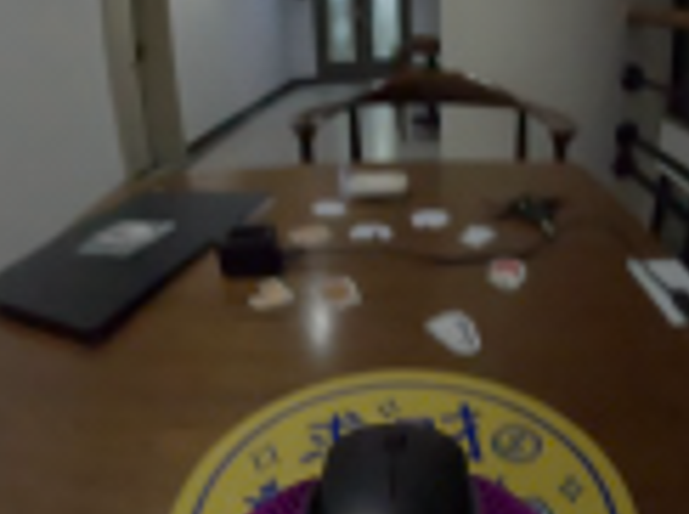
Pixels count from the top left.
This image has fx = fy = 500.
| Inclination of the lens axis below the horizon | 26 degrees |
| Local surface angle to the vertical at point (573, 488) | 89 degrees |
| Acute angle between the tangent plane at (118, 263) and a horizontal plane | 1 degree |
